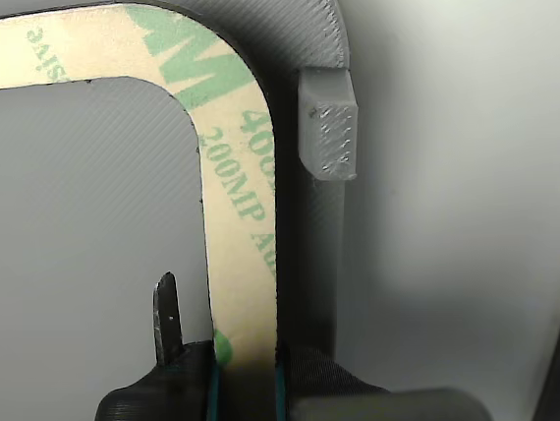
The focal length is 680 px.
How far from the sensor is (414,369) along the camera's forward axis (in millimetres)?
208

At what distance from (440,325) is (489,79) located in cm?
7.7

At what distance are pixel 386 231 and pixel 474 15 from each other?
6.5 cm

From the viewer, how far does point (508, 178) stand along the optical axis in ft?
0.584

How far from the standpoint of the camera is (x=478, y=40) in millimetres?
162

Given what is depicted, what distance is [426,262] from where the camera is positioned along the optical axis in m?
0.190

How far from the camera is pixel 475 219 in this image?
0.603 feet

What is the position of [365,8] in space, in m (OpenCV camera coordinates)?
(0.021, -0.050, 0.159)

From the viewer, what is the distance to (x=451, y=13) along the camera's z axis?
15.9 centimetres

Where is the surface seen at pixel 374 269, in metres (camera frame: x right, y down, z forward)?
(0.027, 0.017, 0.192)

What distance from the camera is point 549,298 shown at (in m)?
0.196

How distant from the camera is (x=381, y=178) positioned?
0.179 meters

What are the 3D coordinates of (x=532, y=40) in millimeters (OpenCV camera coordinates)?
(66, -45, 161)

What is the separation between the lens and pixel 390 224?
0.608 feet

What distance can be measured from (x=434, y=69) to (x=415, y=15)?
0.050 ft

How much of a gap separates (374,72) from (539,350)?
0.109 metres

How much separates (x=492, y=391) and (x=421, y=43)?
120 mm
